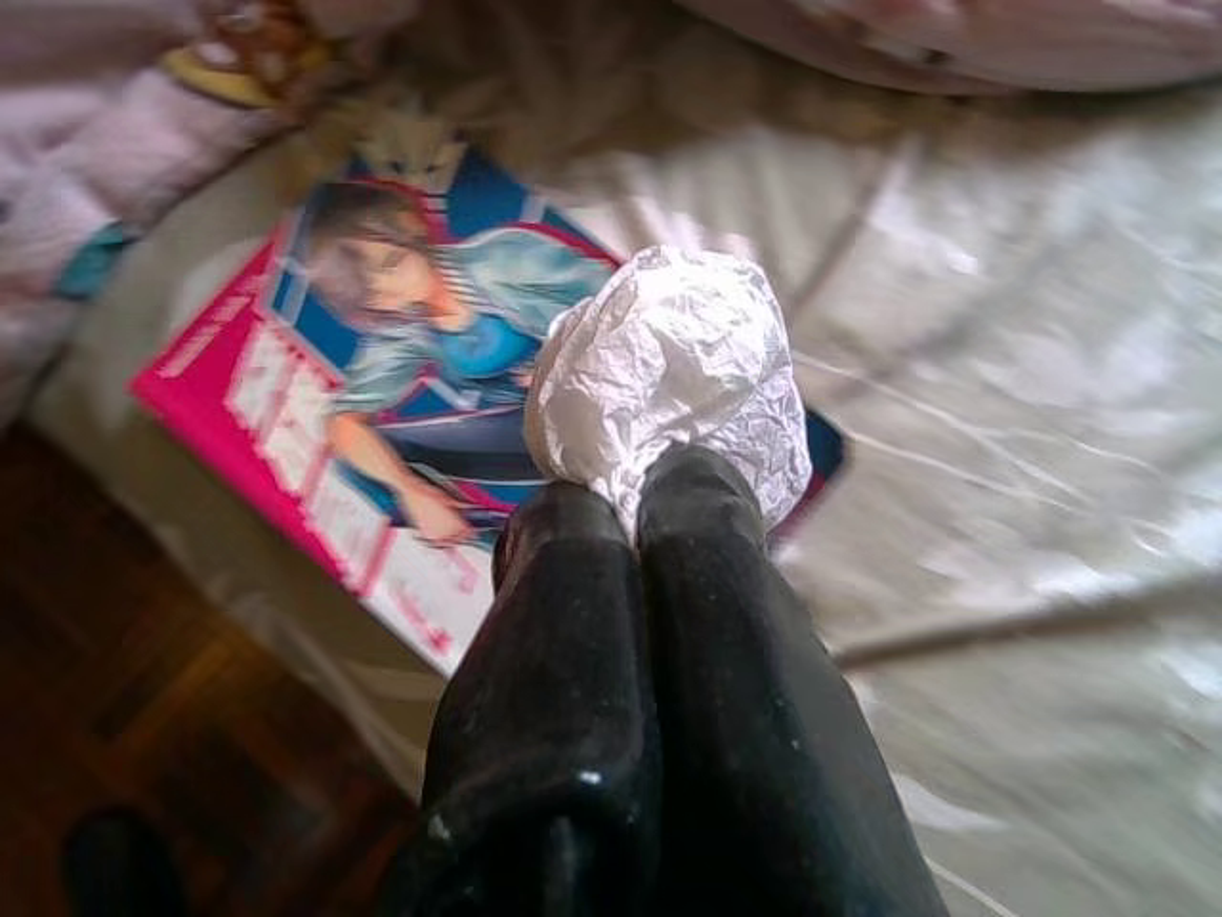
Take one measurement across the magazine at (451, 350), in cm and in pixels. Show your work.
True span ≈ 14.2 cm
Edges: (284, 534), (568, 222)
Span in pixels = √((568 - 284)² + (534 - 222)²) = 422 px
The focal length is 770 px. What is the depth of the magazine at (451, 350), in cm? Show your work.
Distance = focal length × true span / span in pixels = 770 × 14.2 / 422 = 25.9 cm
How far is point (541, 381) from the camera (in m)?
0.094
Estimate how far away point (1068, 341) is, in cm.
28.3
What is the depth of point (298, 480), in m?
0.253
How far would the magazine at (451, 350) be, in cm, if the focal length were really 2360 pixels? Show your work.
Distance = focal length × true span / span in pixels = 2360 × 14.2 / 422 = 79.4 cm
